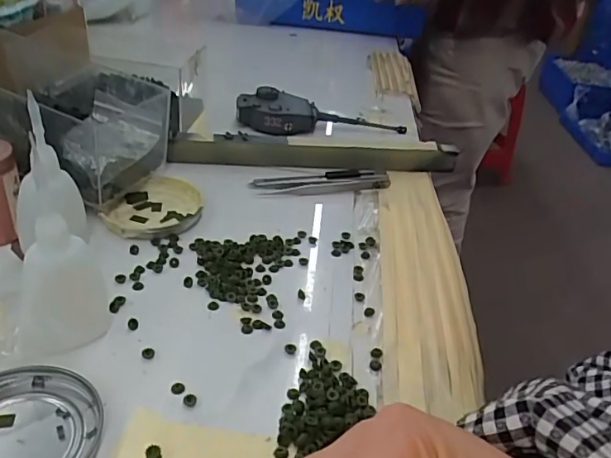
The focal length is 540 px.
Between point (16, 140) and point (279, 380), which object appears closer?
point (279, 380)

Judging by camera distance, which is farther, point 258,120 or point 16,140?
point 258,120

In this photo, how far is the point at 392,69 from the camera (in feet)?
2.657

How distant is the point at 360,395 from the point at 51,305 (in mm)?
179

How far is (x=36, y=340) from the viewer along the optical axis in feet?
0.973

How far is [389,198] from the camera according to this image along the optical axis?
1.567ft

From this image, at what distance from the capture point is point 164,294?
0.357 metres

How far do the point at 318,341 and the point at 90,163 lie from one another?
0.714 feet

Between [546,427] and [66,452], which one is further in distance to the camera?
[66,452]

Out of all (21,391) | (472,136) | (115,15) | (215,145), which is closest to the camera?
(21,391)

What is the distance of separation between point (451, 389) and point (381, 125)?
36.8 cm

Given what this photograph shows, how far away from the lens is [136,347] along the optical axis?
1.037ft

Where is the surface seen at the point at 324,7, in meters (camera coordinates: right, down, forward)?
(0.033, -0.389, 0.944)

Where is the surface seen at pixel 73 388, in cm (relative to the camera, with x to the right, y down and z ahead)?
(-12.3, 8.5, 28.4)

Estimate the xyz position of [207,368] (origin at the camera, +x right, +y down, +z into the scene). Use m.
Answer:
(-0.057, 0.080, 0.309)

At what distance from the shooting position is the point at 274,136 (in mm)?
579

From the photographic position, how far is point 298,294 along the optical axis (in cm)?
36.8

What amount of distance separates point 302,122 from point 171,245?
0.244 m

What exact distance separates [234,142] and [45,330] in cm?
25.5

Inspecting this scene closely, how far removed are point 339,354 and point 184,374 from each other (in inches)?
3.63

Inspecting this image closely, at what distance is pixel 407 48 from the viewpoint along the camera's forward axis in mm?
1139

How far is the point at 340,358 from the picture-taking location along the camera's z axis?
12.73 inches

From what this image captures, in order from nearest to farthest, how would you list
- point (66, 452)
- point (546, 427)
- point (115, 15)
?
point (546, 427) < point (66, 452) < point (115, 15)
